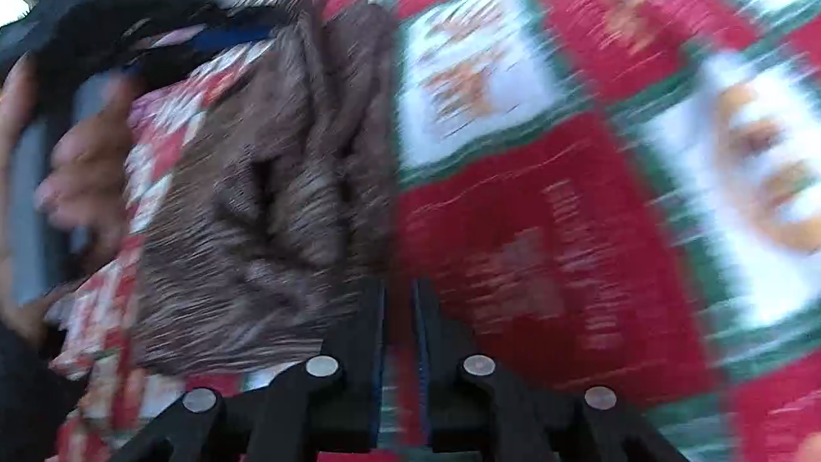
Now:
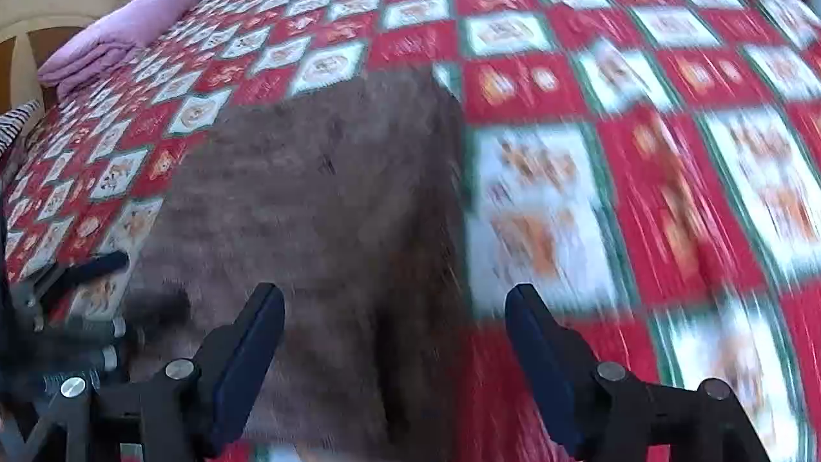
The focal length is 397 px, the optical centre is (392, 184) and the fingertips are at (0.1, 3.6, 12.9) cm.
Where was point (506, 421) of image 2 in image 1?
[447, 274]
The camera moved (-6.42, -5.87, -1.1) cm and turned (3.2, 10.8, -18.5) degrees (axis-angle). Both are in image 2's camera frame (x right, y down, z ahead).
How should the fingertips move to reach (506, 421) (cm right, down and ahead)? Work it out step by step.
Match in image 1: (447, 274)
Lens distortion: too large to triangulate
Depth by eye: about 13.8 cm
Right of the camera: about 4.7 cm
Down from the camera: about 9.8 cm
Offset = (right, down, depth) - fingertips = (4.7, 9.8, 13.8) - (0.1, 3.6, 12.9) = (4.6, 6.2, 0.9) cm
Between the fingers? no
